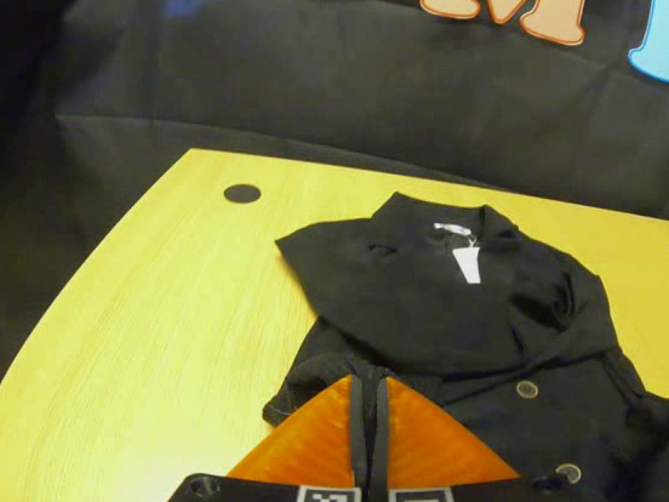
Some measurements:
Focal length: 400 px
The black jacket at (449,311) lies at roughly thirteen inches from the camera.
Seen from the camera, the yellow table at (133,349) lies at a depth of twelve inches.
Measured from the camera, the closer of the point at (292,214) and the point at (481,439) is the point at (481,439).
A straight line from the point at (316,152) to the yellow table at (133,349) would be twenty-three inches long.
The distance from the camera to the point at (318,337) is thirteen inches.
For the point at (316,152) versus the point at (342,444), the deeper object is the point at (316,152).
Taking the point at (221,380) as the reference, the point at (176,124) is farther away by seventeen inches.
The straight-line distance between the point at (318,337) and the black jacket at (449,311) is five inches.
